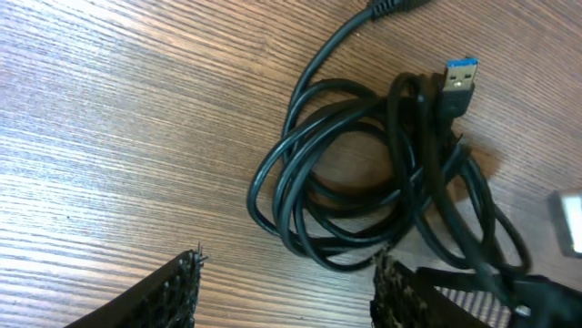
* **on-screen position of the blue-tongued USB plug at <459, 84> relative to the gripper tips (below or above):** above
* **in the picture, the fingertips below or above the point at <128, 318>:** above
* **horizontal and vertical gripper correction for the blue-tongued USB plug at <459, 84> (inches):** right by 3.2, up by 1.8
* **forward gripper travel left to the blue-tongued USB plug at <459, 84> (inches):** 2.9
